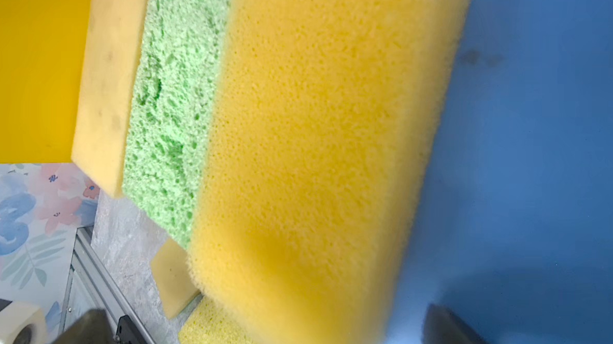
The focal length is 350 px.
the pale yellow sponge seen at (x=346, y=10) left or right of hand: Right
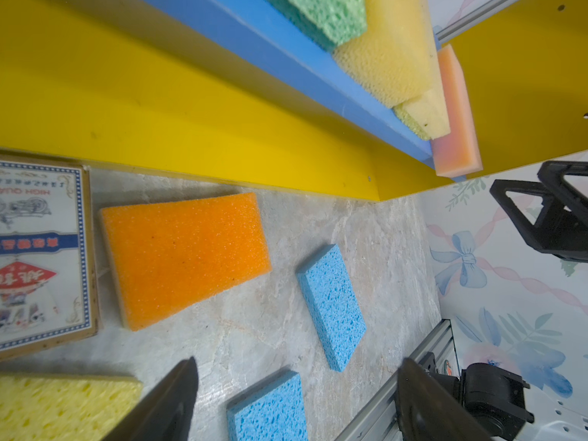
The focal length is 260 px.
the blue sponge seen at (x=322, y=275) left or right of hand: Right
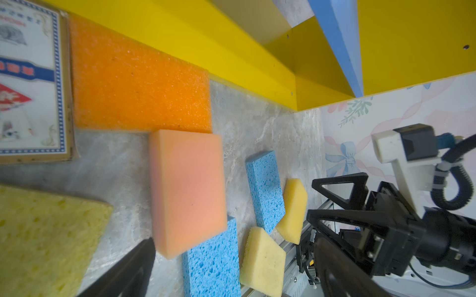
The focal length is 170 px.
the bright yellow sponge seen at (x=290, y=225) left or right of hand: Right
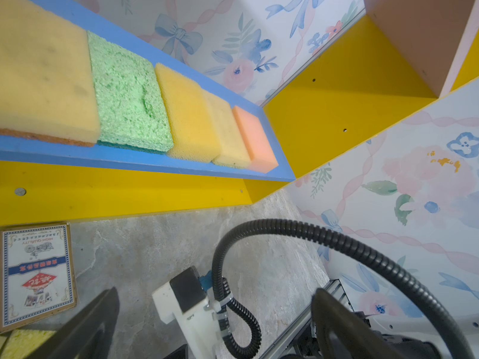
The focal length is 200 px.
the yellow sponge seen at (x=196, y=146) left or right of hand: Left
